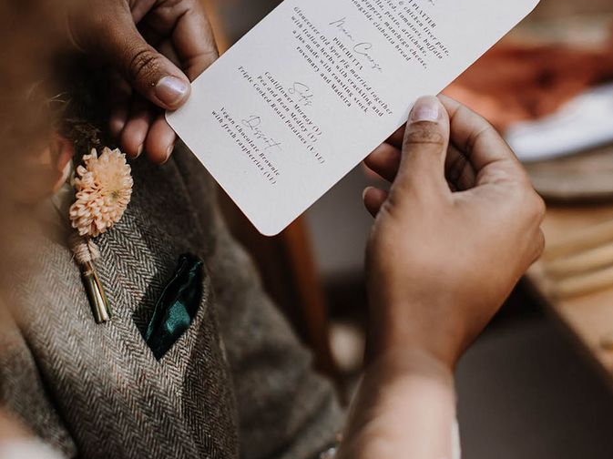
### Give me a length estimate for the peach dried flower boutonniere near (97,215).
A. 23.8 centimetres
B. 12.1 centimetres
B. 12.1 centimetres

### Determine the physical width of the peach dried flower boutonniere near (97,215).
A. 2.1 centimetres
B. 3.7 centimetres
B. 3.7 centimetres

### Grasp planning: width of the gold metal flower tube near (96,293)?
1.2 centimetres

